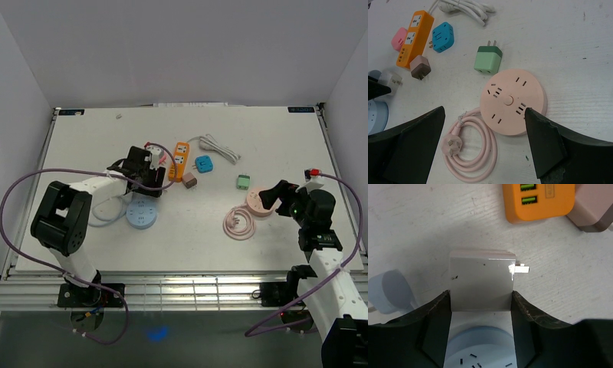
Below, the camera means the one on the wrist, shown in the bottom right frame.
**Question:** What is the depth value of the orange power strip @ column 538, row 201?
**Answer:** 11.5 centimetres

**Question:** What is the depth value of the surface at column 522, row 282?
**Answer:** 16.5 centimetres

**Question:** What is the depth value of the blue round socket @ column 479, row 352?
**Answer:** 15.0 centimetres

**Question:** What is the depth value of the surface at column 496, row 354?
**Answer:** 15.4 centimetres

